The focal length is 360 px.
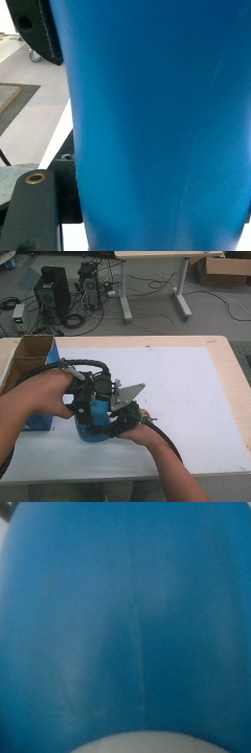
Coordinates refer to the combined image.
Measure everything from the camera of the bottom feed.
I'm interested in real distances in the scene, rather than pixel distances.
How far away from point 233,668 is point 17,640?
3.9cm

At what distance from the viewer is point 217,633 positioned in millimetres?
64

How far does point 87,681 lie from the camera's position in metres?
0.061

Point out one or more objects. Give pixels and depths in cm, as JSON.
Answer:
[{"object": "blue bottle", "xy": [141, 612], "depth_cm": 6.3}]

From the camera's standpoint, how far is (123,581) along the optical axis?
0.207ft

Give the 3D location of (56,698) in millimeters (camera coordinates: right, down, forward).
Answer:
(-12, 12, 61)

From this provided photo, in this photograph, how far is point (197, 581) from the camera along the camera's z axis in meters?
0.064

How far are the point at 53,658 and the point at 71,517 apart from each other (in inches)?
1.06

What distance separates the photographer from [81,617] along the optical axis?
0.204ft

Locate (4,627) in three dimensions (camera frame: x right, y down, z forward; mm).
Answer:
(-23, 0, 66)

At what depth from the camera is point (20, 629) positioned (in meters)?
0.064

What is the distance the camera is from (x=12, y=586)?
6.7cm

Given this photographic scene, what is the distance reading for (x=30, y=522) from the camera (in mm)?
69
